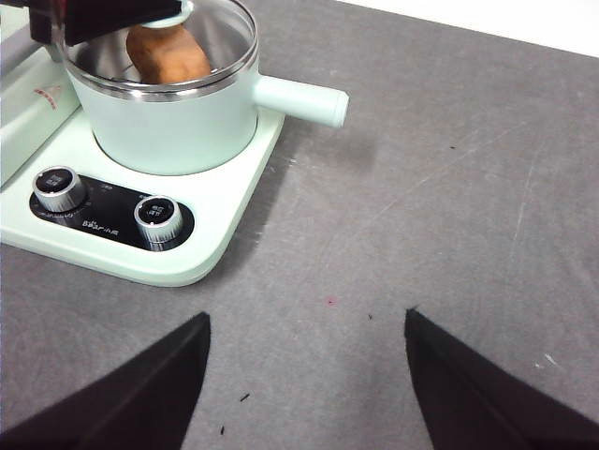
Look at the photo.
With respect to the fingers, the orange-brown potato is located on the left.
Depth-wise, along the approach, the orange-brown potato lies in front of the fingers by 26.7cm.
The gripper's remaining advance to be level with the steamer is 22.7cm.
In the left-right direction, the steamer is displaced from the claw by 11.0cm to the left.
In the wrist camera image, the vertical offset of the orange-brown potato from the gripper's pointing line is 7.7cm up.
